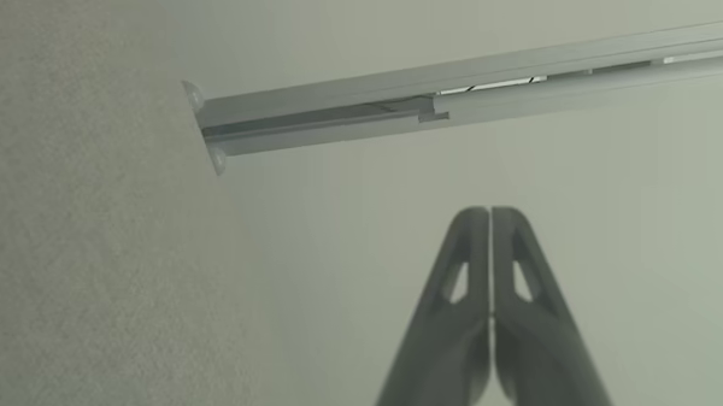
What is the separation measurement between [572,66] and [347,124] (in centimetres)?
21.6

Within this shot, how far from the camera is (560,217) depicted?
0.598 meters

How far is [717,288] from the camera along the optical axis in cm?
59.9

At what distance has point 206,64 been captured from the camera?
611mm

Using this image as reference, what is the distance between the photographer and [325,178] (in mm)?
651

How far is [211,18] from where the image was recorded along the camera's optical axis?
0.590 metres

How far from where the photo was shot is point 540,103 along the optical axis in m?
0.518

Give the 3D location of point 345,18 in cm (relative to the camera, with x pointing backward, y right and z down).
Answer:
(-54.4, -1.5, -16.7)

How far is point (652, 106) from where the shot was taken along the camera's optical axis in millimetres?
523

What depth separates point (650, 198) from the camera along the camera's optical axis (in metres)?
0.568

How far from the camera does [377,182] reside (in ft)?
2.095

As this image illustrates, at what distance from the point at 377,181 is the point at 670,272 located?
1.096 ft

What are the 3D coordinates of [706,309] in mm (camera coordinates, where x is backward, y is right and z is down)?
(-613, 384, 125)

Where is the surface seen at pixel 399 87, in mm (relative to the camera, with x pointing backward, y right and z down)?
(-544, 34, -105)
